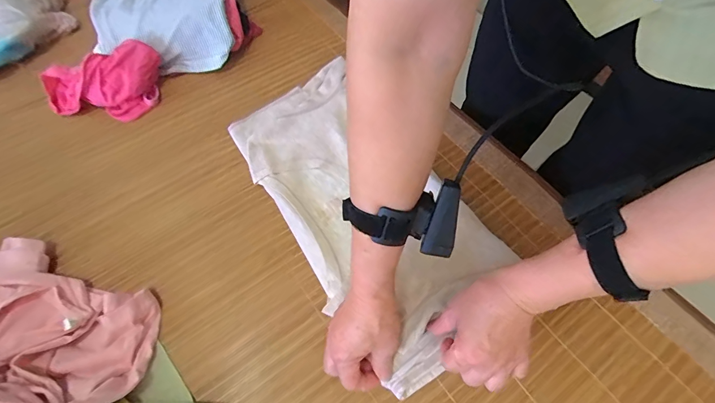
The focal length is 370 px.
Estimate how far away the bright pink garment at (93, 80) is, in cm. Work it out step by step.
Edges: (48, 104), (160, 65)
Real span ≈ 19.5 cm
Span in pixels = √((160 − 48)² + (104 − 65)²) = 119 px
Distance from the camera = focal length × real span / span in pixels = 370 × 19.5 / 119 = 60.6 cm
